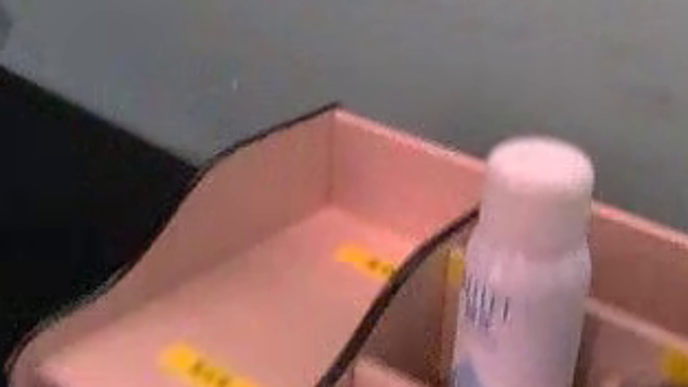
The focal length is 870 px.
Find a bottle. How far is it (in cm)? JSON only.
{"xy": [526, 289], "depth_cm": 27.8}
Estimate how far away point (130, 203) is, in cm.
60.8
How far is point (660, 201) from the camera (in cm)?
44.2
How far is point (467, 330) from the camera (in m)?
0.30
